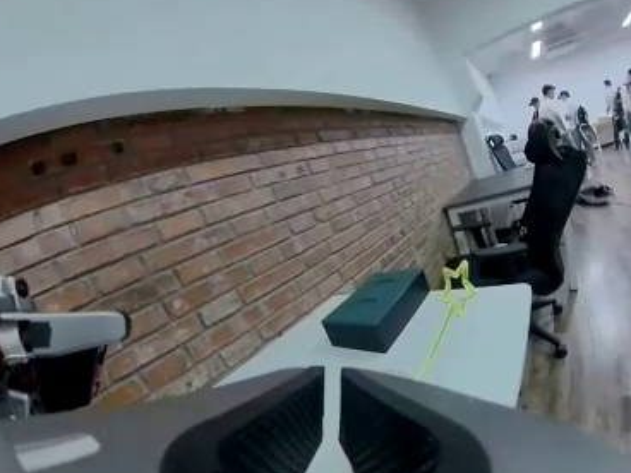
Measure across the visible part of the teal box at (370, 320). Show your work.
Real size ≈ 25.4 cm
Opposite edges: (341, 347), (423, 273)
Size in pixels = √((423 − 341)² + (347 − 273)²) = 110 px
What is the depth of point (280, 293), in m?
0.744
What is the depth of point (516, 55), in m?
2.714
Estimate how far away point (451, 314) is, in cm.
49.8
